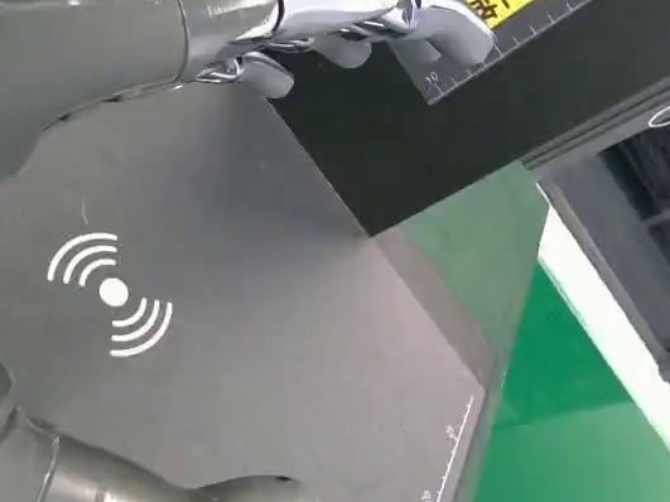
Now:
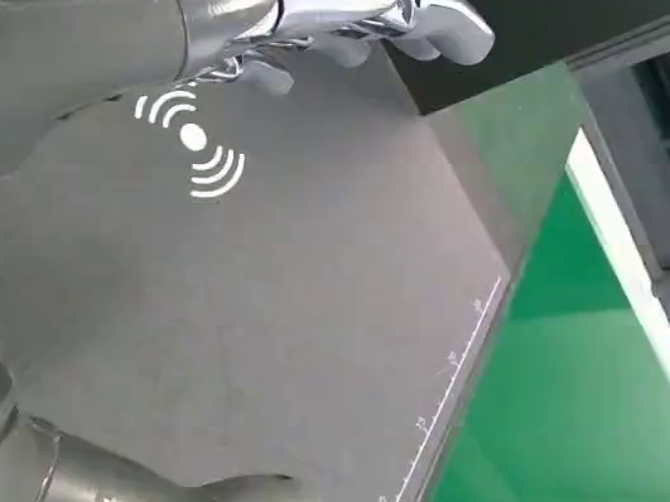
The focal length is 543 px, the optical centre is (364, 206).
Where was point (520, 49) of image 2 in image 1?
[452, 165]
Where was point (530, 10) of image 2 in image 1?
[455, 128]
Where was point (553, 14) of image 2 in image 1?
[477, 130]
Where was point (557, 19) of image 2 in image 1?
[482, 134]
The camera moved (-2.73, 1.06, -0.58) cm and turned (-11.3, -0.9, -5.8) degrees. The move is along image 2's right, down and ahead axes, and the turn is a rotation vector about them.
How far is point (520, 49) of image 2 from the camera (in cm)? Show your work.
In image 1: (452, 165)
Lens distortion: small
Corrected for the turn = (452, 165) rotated by (11.3, 0.9, 5.8) degrees = (473, 64)
Parallax in x = 473 − 520 = -47 px
Pixels from centre = 473 − 364 = 109 px
Depth = (focal length × move right − pixels from centre × move ahead) ÷ parallax = (543 × (-2.73) − 109 × (-0.58)) ÷ (-47) = (-1482.39 − (-63.22)) ÷ (-47) = -1419.17 ÷ (-47) = 30.2 cm
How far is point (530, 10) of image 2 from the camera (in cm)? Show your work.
In image 1: (455, 128)
Lens distortion: small
Corrected for the turn = (455, 128) rotated by (11.3, 0.9, 5.8) degrees = (482, 25)
Parallax in x = 482 − 530 = -48 px
Pixels from centre = 482 − 364 = 118 px
Depth = (focal length × move right − pixels from centre × move ahead) ÷ parallax = (543 × (-2.73) − 118 × (-0.58)) ÷ (-48) = (-1482.39 − (-68.44)) ÷ (-48) = -1413.95 ÷ (-48) = 29.5 cm
